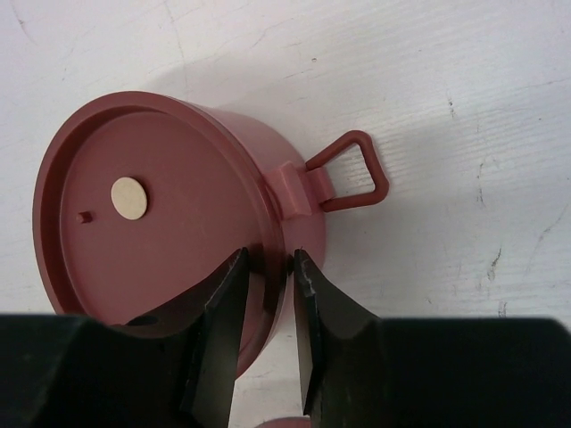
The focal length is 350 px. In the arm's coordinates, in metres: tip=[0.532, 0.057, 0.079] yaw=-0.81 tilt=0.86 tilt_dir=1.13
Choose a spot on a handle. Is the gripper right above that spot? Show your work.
Handle: at (361, 138)
Where the gripper would land: (270, 258)
Error right in the picture ≈ 0.027 m
Error up in the picture ≈ 0.056 m
Picture right, in the arm's axes = (cos(yaw), sin(yaw)) = (cos(-0.81), sin(-0.81)) = (0.689, -0.724)
Picture up, in the arm's axes = (-sin(yaw), cos(yaw)) = (0.724, 0.689)
Move = error right × picture right + error up × picture up = 0.027 × (0.689, -0.724) + 0.056 × (0.724, 0.689) = (0.059, 0.019) m
Target = tip + move = (0.532, 0.057) + (0.059, 0.019) = (0.591, 0.076) m
Length of the move = √(0.059² + 0.019²) = 0.062 m
Lined up (within 0.02 m)? 0.062 ≥ 0.02, so no
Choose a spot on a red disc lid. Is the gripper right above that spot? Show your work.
Red disc lid: at (149, 195)
Where the gripper would land: (270, 258)
Error right in the picture ≈ -0.064 m
Error up in the picture ≈ 0.025 m
Picture right, in the arm's axes = (cos(yaw), sin(yaw)) = (cos(-0.81), sin(-0.81)) = (0.689, -0.724)
Picture up, in the arm's axes = (-sin(yaw), cos(yaw)) = (0.724, 0.689)
Move = error right × picture right + error up × picture up = -0.064 × (0.689, -0.724) + 0.025 × (0.724, 0.689) = (-0.026, 0.064) m
Target = tip + move = (0.532, 0.057) + (-0.026, 0.064) = (0.506, 0.121) m
Length of the move = √((-0.026)² + 0.064²) = 0.069 m
Lined up (within 0.02 m)? 0.069 ≥ 0.02, so no
